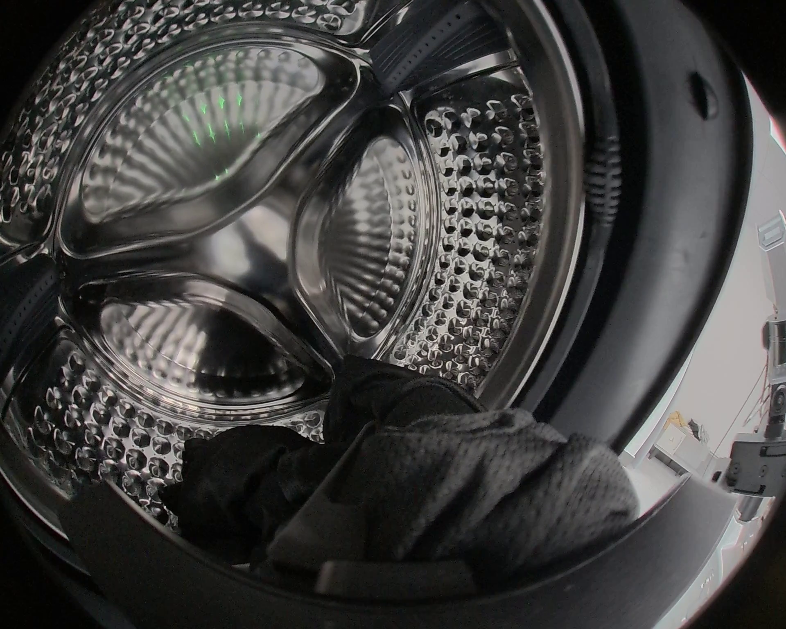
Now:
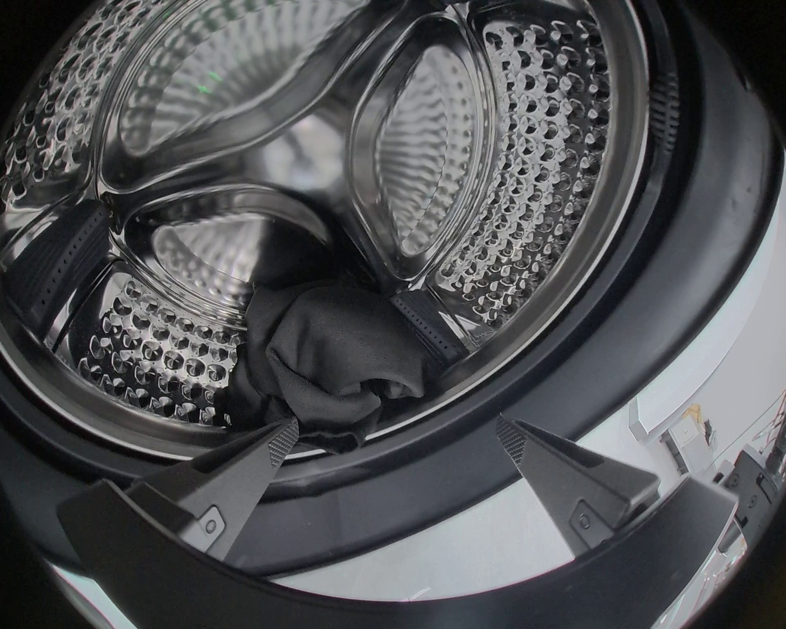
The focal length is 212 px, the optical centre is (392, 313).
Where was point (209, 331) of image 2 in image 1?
[150, 419]
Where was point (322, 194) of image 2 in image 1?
[267, 284]
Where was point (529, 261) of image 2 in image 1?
[479, 337]
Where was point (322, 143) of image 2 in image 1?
[270, 231]
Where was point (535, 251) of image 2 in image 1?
[484, 328]
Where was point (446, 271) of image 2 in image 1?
[398, 353]
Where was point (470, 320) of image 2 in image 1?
hidden
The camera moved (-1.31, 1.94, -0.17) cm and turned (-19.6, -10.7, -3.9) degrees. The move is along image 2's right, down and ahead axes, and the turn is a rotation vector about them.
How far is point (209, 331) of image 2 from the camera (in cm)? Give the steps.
Match in image 1: (150, 419)
Lens distortion: too large to triangulate
Depth by eye ≈ 23.6 cm
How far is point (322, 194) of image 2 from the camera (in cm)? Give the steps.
Match in image 1: (267, 284)
Lens distortion: too large to triangulate
Depth by eye ≈ 19.9 cm
